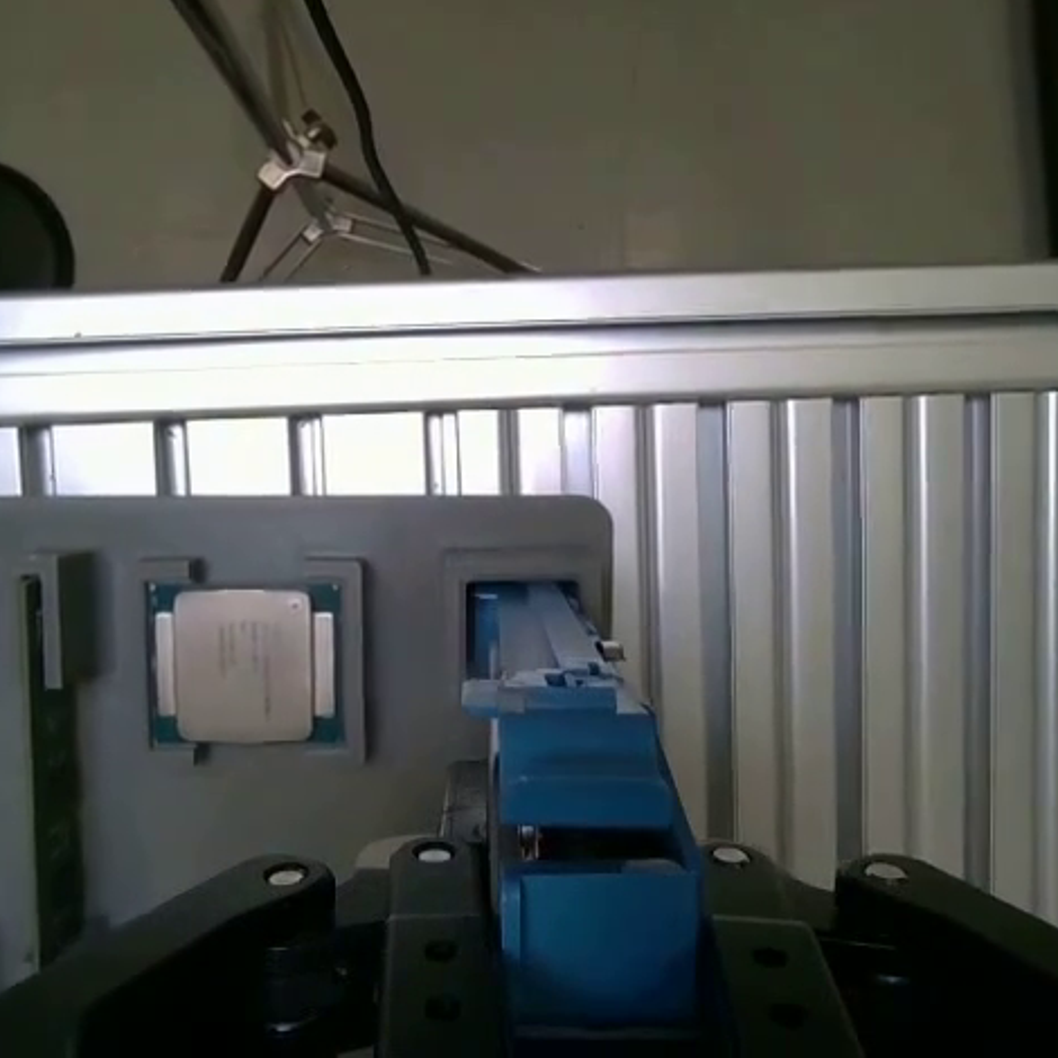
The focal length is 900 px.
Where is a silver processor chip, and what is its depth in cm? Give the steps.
Position in the image: (241, 640)
Edges: (243, 590), (243, 741)
Size in the image = 741 - 590 = 151 px
Physical size: about 4.2 cm
Distance = focal length * physical size / size in the image = 900 * 4.2 / 151 = 25.0 cm
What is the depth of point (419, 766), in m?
0.257
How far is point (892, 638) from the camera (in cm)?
26.7
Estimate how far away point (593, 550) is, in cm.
25.7
